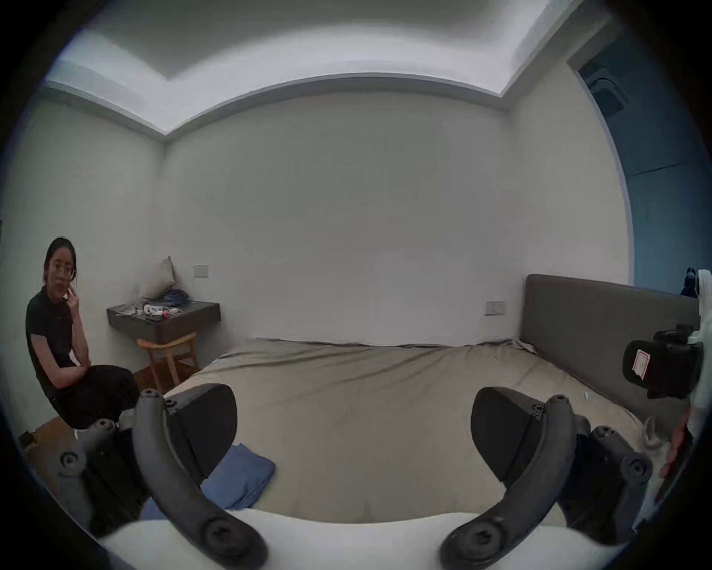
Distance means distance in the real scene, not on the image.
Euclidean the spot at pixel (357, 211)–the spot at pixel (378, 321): 0.70m
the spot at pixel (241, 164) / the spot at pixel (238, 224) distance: 0.47m
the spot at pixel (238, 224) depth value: 1.30m
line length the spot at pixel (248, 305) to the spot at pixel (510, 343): 1.89m
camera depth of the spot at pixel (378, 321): 1.31m
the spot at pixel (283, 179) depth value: 1.24m
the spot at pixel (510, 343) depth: 1.21m
